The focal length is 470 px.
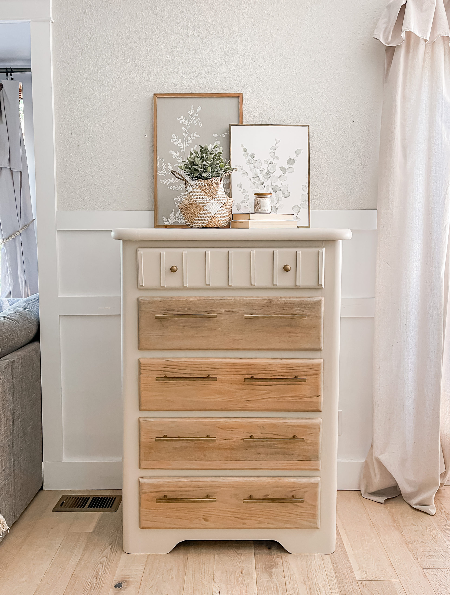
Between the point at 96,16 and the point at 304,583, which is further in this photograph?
the point at 96,16

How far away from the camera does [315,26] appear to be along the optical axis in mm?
1883

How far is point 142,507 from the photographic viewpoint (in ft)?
5.08

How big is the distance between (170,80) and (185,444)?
4.59ft

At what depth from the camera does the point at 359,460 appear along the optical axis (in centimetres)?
203

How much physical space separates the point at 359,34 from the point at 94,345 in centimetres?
166

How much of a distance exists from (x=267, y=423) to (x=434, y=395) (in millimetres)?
747

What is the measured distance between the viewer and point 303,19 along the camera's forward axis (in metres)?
1.88

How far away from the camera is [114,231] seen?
146cm

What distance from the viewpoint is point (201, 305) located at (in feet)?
4.94

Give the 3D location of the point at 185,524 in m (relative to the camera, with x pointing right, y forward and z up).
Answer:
(-0.13, 1.56, -0.75)

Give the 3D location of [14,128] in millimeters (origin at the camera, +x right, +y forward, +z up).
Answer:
(-1087, 2438, 871)

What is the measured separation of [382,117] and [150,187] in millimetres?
965

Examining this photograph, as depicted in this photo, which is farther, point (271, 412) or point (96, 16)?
point (96, 16)

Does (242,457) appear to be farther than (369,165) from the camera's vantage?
No

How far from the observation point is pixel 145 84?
1898 millimetres

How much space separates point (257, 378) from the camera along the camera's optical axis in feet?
5.00

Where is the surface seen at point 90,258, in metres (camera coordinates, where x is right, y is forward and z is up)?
(-0.56, 1.97, 0.16)

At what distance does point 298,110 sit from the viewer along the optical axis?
6.29 ft

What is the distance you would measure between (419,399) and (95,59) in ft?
6.14

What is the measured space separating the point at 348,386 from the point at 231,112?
1.24m
